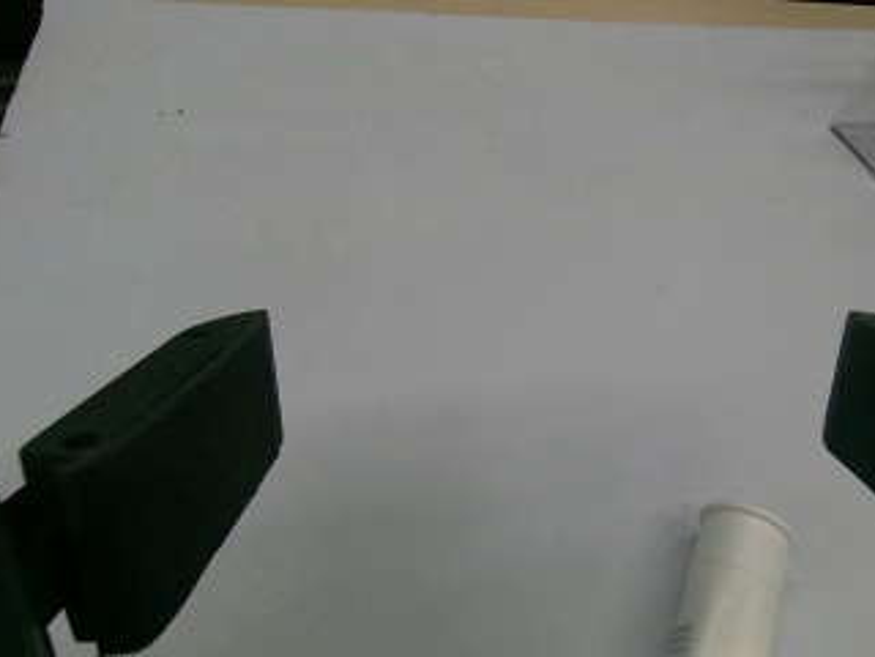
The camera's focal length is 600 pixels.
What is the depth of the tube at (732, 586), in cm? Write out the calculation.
Actual span ~ 2.5 cm
Opposite edges: (685, 576), (781, 597)
Span in the image = sqrt((781 - 685)**2 + (597 - 576)**2) = 98 px
Depth = focal length * actual span / span in the image = 600 * 2.5 / 98 = 15.3 cm
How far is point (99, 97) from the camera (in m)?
0.261
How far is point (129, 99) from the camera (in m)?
0.264
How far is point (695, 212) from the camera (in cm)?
28.6
